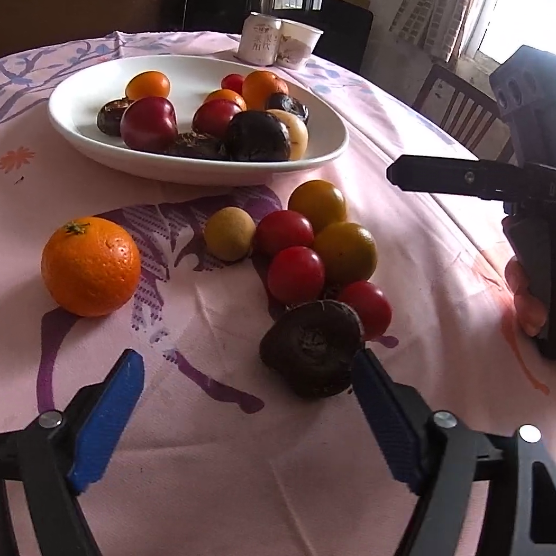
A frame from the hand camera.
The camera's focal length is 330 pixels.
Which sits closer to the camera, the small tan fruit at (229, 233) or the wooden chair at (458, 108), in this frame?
The small tan fruit
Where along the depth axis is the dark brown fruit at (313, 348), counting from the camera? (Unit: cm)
12.7 centimetres
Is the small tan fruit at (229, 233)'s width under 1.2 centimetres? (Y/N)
N
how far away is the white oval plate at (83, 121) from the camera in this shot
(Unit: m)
0.220 metres
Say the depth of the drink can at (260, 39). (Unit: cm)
42.6 centimetres
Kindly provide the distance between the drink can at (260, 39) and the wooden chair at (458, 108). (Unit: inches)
28.1 inches
